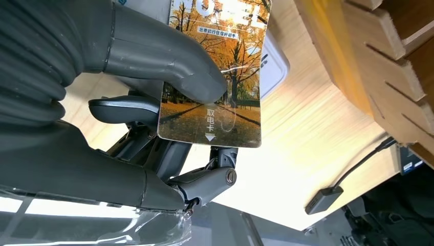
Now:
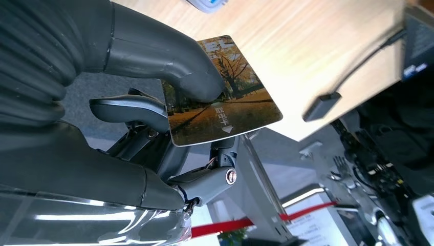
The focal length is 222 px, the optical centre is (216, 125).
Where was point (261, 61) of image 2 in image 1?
[261, 164]
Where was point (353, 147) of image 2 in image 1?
[361, 227]
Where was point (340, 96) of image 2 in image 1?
[341, 190]
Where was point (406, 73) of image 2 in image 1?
[405, 168]
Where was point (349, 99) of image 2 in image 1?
[352, 191]
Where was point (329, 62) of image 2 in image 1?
[329, 162]
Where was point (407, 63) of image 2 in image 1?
[404, 160]
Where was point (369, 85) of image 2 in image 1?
[370, 178]
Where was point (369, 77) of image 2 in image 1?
[369, 172]
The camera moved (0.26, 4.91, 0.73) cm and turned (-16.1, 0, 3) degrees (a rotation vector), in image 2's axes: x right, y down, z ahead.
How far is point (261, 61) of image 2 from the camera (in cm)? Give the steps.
In image 1: (261, 164)
Lens distortion: small
Without the rotation = (261, 164) rotated by (16.1, 0, -3) degrees = (261, 99)
Parallax in y = 99 - 61 = 38 px
Pixels from centre = 99 - 125 = -26 px
Depth = (focal length * move down - pixels from centre * move ahead) / parallax = (222 * 4.91 - (-26) * 0.73) / 38 = (1090.02 - (-18.98)) / 38 = 1109 / 38 = 29.2 cm
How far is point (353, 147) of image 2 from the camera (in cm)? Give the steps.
In image 1: (361, 227)
Lens distortion: small
Without the rotation = (361, 227) rotated by (16.1, 0, -3) degrees = (353, 152)
Parallax in y = 152 - 147 = 5 px, too small to triangulate
Estimated depth: about 189.9 cm
